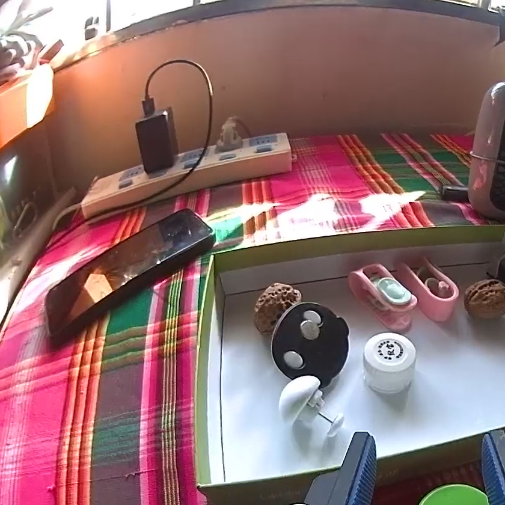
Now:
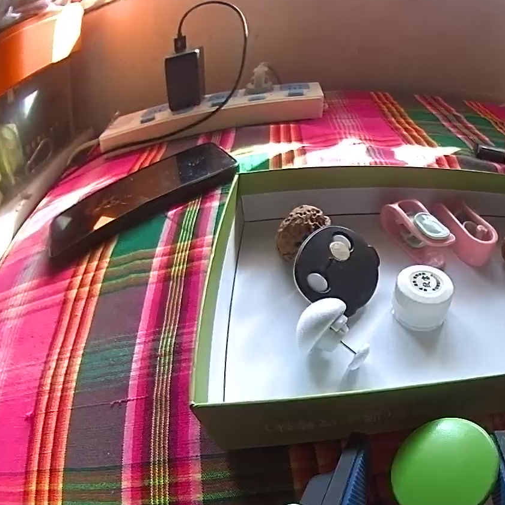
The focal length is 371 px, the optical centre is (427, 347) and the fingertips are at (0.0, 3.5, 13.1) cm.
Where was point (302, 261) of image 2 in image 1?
[278, 340]
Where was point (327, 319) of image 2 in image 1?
[304, 397]
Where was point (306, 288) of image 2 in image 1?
[284, 366]
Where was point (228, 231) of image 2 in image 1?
[211, 309]
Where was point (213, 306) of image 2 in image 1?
[205, 383]
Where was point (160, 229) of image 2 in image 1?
[148, 305]
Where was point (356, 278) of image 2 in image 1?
[328, 351]
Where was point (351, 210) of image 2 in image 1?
[321, 277]
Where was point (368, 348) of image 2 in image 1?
[343, 417]
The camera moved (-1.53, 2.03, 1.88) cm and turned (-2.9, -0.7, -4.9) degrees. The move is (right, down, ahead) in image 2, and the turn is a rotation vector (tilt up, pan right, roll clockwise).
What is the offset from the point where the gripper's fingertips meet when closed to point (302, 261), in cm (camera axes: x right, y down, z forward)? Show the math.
Match in image 1: (278, 340)
Lens distortion: too large to triangulate
Estimated depth: about 15.6 cm
Right of the camera: about -5.6 cm
Down from the camera: about -3.9 cm
From the fingertips = (right, down, depth) - fingertips = (-5.6, -3.9, 15.6) - (0.0, 3.5, 13.1) = (-5.6, -7.4, 2.5) cm
Between the fingers? no
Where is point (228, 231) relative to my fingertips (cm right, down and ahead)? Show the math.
Match in image 1: (211, 309)
Lens distortion: too large to triangulate
Estimated depth: about 15.9 cm
Right of the camera: about -9.9 cm
Down from the camera: about -5.8 cm
From the fingertips = (right, down, depth) - fingertips = (-9.9, -5.8, 15.9) - (0.0, 3.5, 13.1) = (-9.9, -9.3, 2.8) cm
Between the fingers? no
